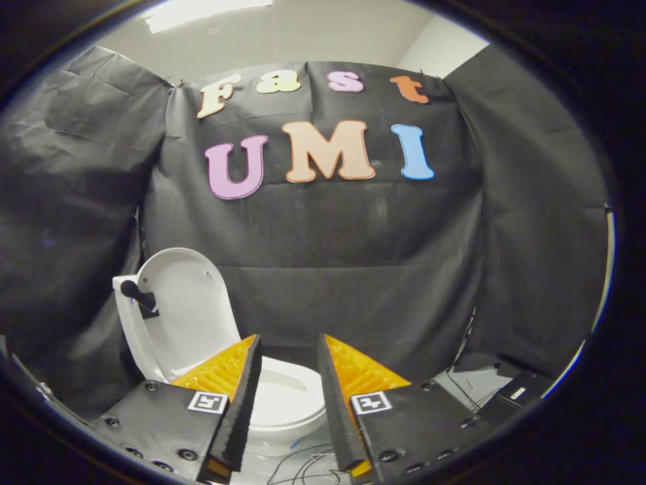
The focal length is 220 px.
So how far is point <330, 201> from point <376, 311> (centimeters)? It comes to 52.3 cm.
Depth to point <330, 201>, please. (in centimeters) About 82.5 cm from the camera.
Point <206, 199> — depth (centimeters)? Approximately 85.5 cm.
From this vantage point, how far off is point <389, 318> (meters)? Somewhere near 0.817 m.
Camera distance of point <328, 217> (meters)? 0.831 m.
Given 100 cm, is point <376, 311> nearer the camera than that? yes
